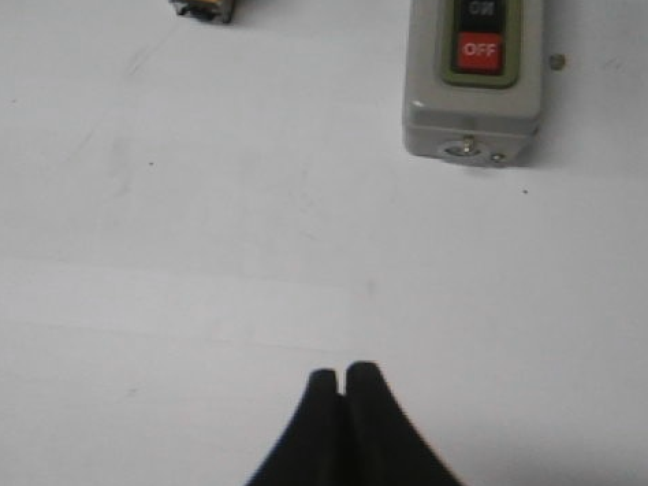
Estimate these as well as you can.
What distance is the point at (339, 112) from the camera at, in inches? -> It's roughly 13.6 in from the lens.
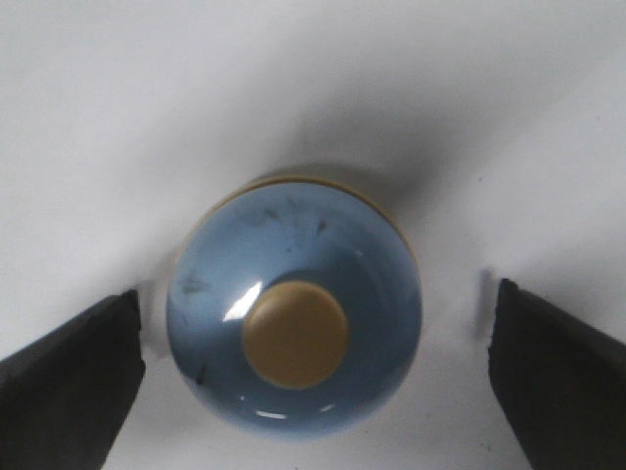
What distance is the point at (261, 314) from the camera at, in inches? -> It's roughly 3.5 in from the lens.
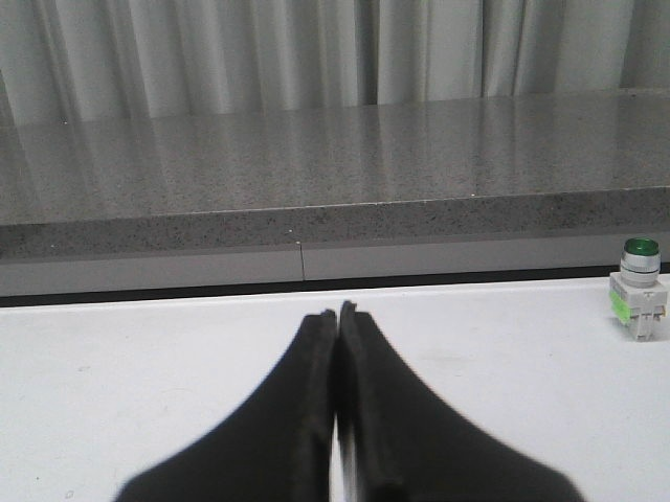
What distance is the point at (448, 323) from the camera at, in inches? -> It's roughly 18.6 in from the lens.
